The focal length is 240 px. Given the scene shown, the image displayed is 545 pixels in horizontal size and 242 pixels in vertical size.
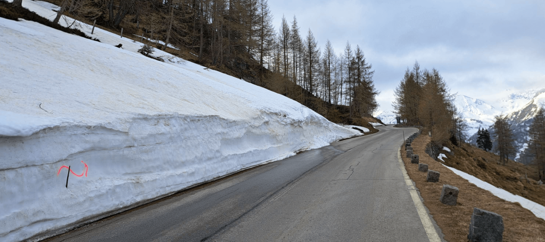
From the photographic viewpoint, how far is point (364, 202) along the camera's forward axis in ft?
16.2

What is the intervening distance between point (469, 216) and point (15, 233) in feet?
23.7

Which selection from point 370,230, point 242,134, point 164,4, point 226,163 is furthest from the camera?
point 164,4

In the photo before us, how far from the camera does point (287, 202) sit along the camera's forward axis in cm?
507

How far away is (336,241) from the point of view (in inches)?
131

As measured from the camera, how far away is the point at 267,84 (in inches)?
1287

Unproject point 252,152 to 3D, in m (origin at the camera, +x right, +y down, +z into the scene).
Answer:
(-0.88, 1.34, 10.47)

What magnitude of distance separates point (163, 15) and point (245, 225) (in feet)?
102

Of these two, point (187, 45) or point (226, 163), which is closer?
point (226, 163)

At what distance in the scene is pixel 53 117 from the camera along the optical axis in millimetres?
4930

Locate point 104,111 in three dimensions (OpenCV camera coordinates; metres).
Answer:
(-4.27, -0.25, 6.16)

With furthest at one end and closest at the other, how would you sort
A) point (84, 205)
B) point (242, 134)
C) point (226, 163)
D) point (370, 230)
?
1. point (242, 134)
2. point (226, 163)
3. point (84, 205)
4. point (370, 230)

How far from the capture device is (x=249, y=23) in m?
34.8

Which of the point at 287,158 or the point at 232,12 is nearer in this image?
the point at 287,158

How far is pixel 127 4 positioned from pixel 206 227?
118 feet

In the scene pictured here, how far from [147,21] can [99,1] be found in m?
5.53

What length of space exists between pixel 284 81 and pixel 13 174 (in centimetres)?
3044

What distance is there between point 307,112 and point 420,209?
48.9ft

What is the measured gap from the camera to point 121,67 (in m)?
11.0

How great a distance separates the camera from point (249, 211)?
459 cm

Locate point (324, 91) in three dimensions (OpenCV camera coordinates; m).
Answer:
(10.69, -6.09, 50.06)

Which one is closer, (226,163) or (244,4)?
(226,163)

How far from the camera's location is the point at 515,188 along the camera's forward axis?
23.4 meters
